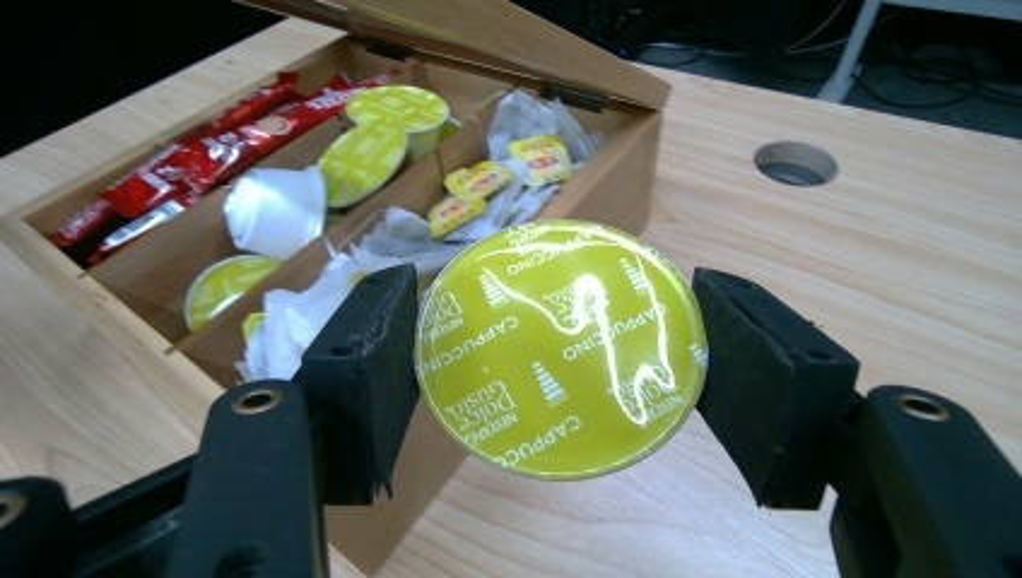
| the yellow-lidded cup at <562, 335> width, estimated | 5 cm |
